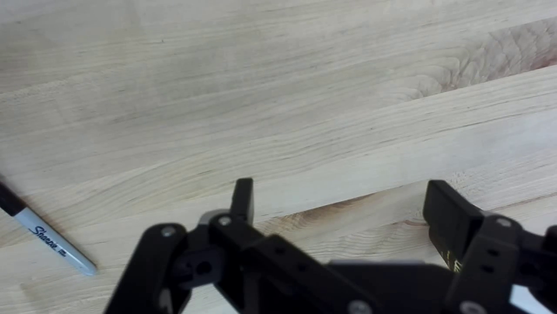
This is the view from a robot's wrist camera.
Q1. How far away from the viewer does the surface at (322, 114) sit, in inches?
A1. 11.1

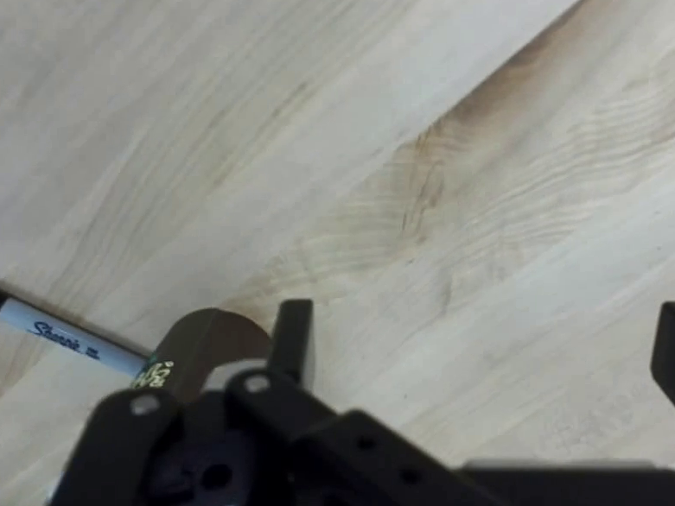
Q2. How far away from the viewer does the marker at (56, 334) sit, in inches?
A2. 13.2

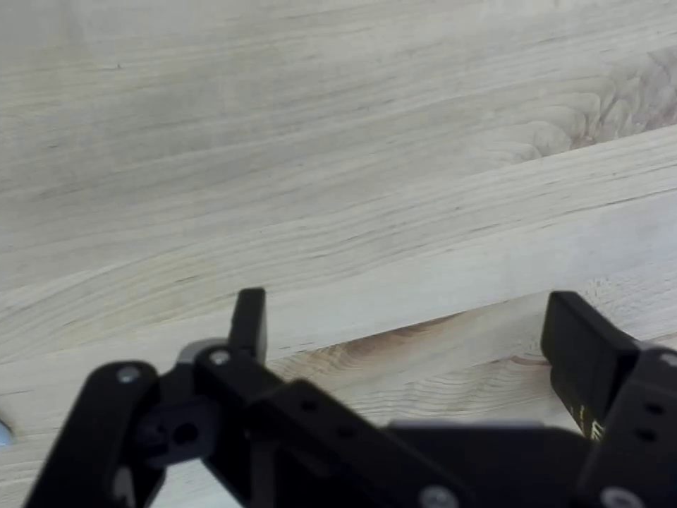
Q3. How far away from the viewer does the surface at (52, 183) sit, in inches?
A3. 9.9

